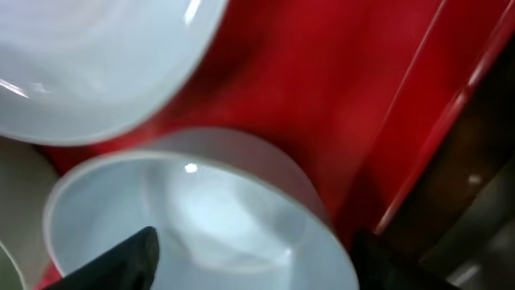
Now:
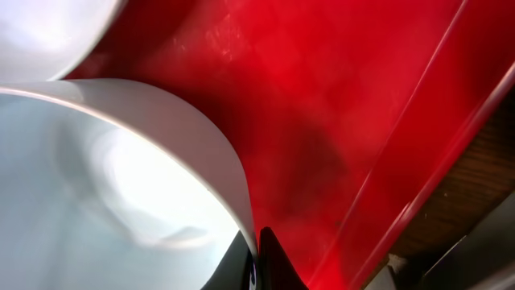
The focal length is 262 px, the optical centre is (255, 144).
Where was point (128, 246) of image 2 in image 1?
hidden
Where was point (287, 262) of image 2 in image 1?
on the gripper
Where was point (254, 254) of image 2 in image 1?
on the gripper
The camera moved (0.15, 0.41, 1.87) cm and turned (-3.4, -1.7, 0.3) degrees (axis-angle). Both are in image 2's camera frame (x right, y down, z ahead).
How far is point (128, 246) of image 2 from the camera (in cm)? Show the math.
Match in image 1: hidden, so can't triangulate
Depth ≈ 13.8 cm
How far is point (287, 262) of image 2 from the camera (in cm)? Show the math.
Match in image 1: it moves with the camera, so can't triangulate
Depth ≈ 6.7 cm
